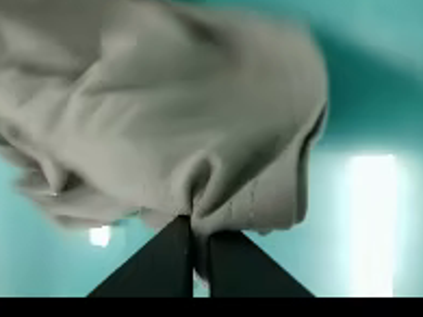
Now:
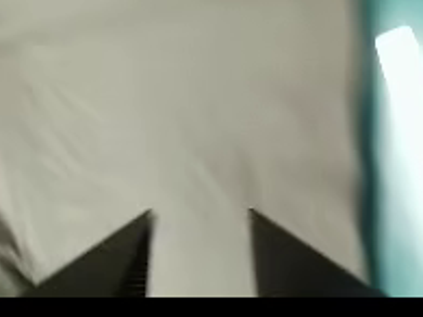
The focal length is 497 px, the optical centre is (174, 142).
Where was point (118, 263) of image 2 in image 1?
on the gripper
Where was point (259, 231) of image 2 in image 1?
on the gripper
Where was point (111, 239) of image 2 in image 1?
on the gripper
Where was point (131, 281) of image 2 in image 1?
on the gripper
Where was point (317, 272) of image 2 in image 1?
on the gripper
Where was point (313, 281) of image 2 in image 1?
on the gripper
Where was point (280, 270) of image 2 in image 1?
on the gripper
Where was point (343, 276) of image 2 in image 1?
on the gripper
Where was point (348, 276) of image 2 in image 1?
on the gripper
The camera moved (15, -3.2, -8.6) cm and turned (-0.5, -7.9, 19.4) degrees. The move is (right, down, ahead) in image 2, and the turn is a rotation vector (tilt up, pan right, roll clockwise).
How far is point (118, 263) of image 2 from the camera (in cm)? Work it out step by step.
Same point in image 1: it moves with the camera, so can't triangulate
Depth by eye ≈ 14.9 cm
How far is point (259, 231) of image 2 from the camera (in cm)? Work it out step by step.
Same point in image 1: it moves with the camera, so can't triangulate
Depth by eye ≈ 17.2 cm
